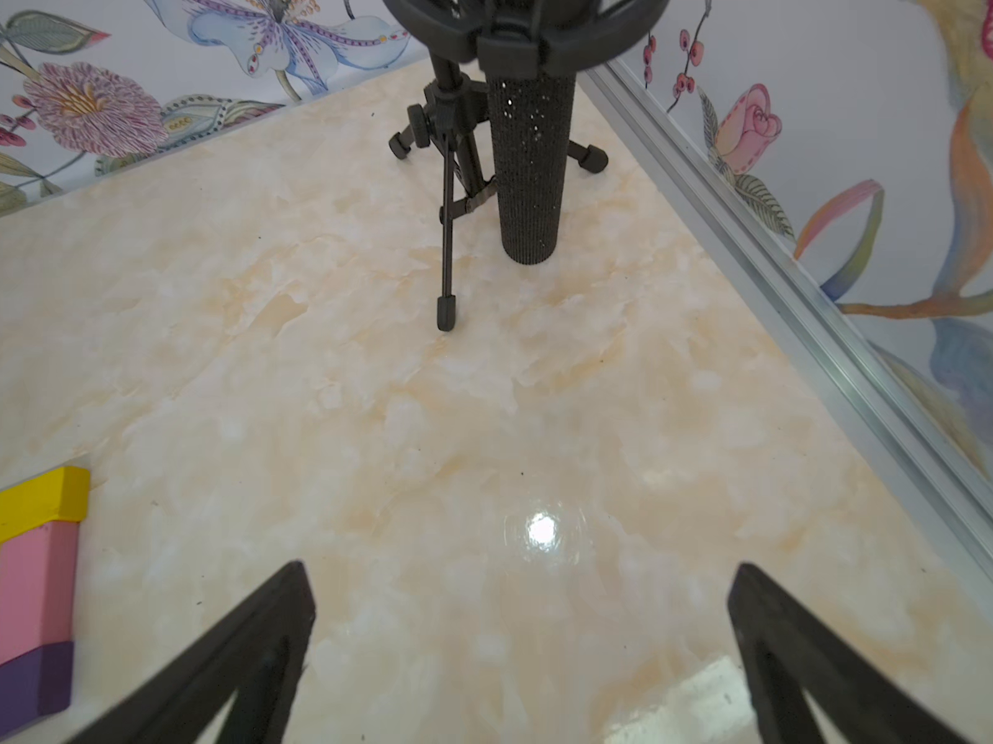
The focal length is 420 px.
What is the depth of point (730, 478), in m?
0.228
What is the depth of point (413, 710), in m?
0.198
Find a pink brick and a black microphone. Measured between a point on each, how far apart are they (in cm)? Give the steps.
Pink brick: pixel (34, 593), depth ≈ 22.2 cm
Black microphone: pixel (527, 162), depth ≈ 21.1 cm
Gap in the image plane ≈ 33.7 cm
Depth gap = 22.2 − 21.1 = 1.1 cm
Distance = √(gap in the image plane² + depth gap²) = √(33.7² + 1.1²) = 33.7 cm
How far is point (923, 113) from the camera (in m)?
0.220
